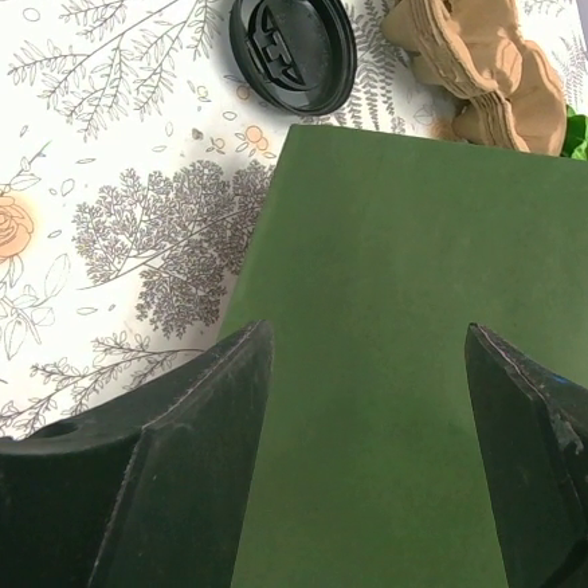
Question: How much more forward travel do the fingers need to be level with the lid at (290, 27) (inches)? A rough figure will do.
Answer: approximately 9in

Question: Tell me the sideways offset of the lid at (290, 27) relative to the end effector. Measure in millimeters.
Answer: 51mm to the left

